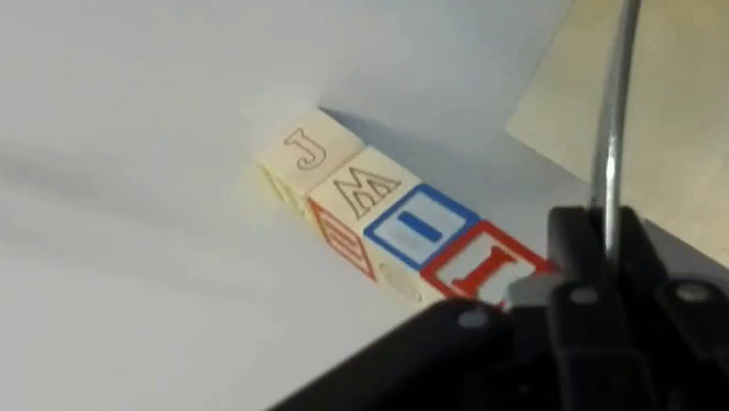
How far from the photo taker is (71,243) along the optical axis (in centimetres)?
26.8

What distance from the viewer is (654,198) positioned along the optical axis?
357 millimetres

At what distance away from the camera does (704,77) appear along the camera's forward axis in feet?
1.126

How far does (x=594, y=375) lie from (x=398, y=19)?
9.18 inches

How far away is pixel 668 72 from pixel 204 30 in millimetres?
214

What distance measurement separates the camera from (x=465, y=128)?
0.386 meters

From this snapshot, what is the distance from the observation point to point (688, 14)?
13.75 inches

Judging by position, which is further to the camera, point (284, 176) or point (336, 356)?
point (336, 356)

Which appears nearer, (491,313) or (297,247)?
(491,313)

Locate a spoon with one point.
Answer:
(632, 0)

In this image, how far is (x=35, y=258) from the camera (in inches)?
10.35

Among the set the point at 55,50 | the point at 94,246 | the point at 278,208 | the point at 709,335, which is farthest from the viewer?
the point at 278,208

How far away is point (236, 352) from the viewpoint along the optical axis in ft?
1.175

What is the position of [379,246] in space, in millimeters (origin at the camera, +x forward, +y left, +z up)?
(258, -5, -13)

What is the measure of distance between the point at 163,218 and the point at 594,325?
200 mm

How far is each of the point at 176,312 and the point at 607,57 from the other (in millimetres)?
227

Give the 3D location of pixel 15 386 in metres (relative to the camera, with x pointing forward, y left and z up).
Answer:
(0.286, 0.115, -0.060)

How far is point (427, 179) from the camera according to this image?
385 millimetres
